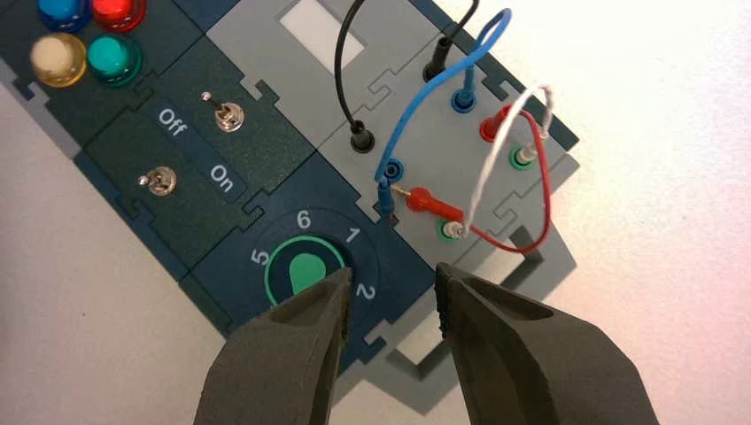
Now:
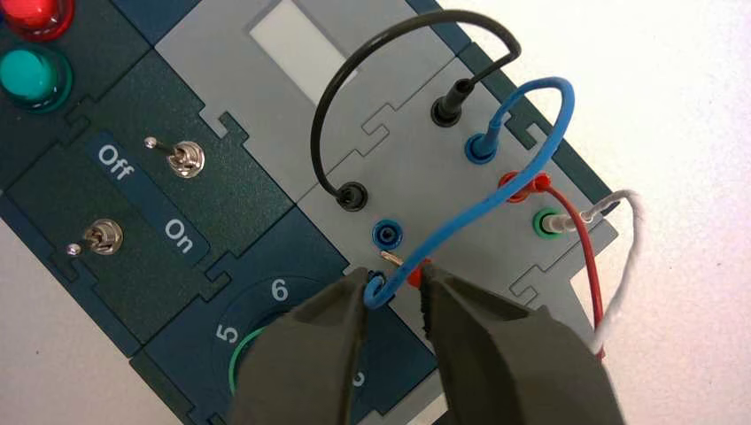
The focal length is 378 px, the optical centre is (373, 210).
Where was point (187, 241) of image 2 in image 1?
[228, 182]
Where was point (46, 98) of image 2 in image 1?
[120, 74]
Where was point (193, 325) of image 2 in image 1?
[232, 251]
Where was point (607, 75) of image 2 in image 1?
[571, 59]
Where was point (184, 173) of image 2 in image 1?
[227, 128]
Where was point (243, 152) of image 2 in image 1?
[275, 111]
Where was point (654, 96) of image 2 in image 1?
[612, 75]
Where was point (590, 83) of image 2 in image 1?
[558, 66]
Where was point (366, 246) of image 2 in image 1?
[374, 180]
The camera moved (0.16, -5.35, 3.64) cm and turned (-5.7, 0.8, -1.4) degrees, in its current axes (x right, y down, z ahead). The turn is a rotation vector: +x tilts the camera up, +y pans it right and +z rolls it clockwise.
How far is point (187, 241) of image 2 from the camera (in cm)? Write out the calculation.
Same point in image 1: (228, 182)
Lens distortion: small
Corrected for the turn = (228, 182) rotated by (5.7, -0.8, 1.4) degrees = (221, 140)
Shift in y = 140 - 241 = -101 px
Pixels from centre = 140 - 210 = -70 px
Depth = (focal length * move down - pixels from centre * move ahead) / shift = (378 * (-5.35) - (-70) * 3.64) / (-101) = (-2022.3 - (-254.8)) / (-101) = -1767.5 / (-101) = 17.5 cm
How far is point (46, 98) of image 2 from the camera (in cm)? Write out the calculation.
Same point in image 1: (120, 74)
Lens distortion: small
Corrected for the turn = (120, 74) rotated by (5.7, -0.8, 1.4) degrees = (105, 22)
Shift in y = 22 - 98 = -76 px
Pixels from centre = 22 - 210 = -188 px
Depth = (focal length * move down - pixels from centre * move ahead) / shift = (378 * (-5.35) - (-188) * 3.64) / (-76) = (-2022.3 - (-684.32)) / (-76) = -1337.98 / (-76) = 17.6 cm
